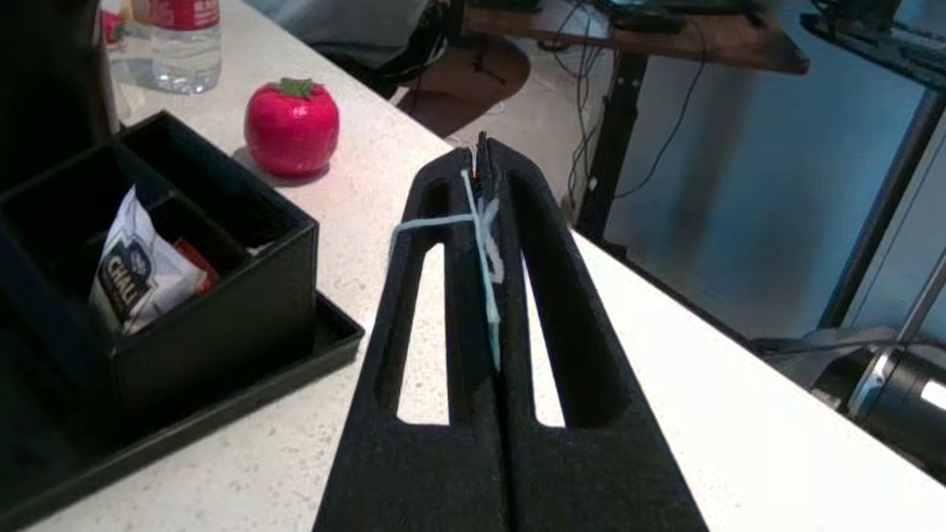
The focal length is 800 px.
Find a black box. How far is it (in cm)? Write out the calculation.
Pixel: (239, 328)
Edges: (40, 332), (291, 203)
Apparent span = sqrt((291 - 40)**2 + (332 - 203)**2) = 282 px
Physical span ~ 14.9 cm
Distance = focal length * physical span / apparent span = 800 * 14.9 / 282 = 42.3 cm
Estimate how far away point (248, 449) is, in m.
0.402
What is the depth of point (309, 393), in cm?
43.9
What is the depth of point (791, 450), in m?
0.433
